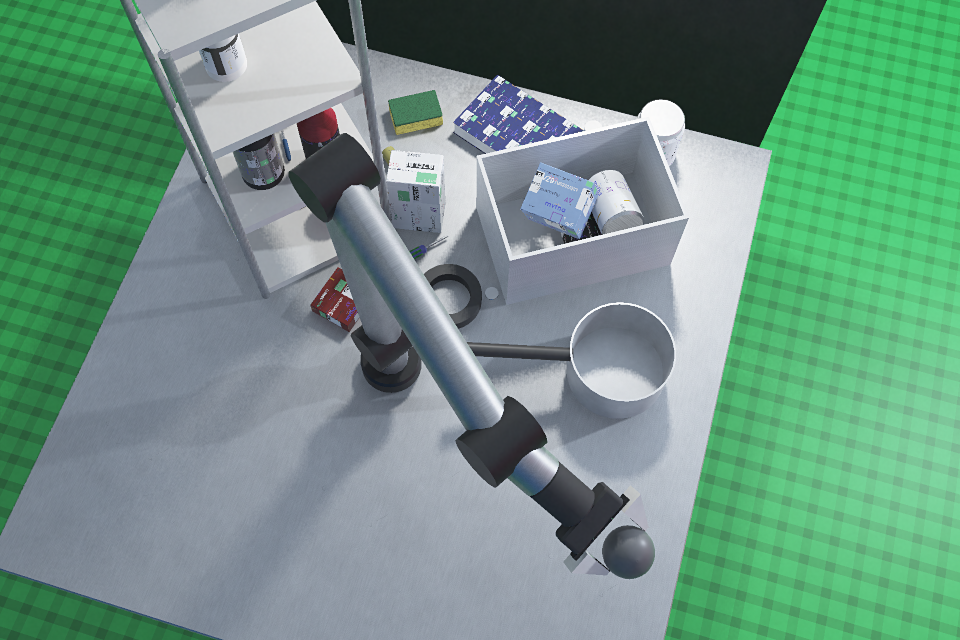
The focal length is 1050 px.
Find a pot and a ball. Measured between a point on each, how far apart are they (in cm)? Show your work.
Pot: at (608, 359), depth ≈ 177.5 cm
Ball: at (628, 552), depth ≈ 130.3 cm
Gap across the image ≈ 22.3 cm
Depth gap = 177.5 - 130.3 = 47.2 cm
Straight-line distance = √(gap across the image² + depth gap²) = √(22.3² + 47.2²) = 52.2 cm
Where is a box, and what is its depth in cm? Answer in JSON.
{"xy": [336, 302], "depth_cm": 178.6}
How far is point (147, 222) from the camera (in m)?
2.569
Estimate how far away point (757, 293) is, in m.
2.508
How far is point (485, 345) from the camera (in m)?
1.658
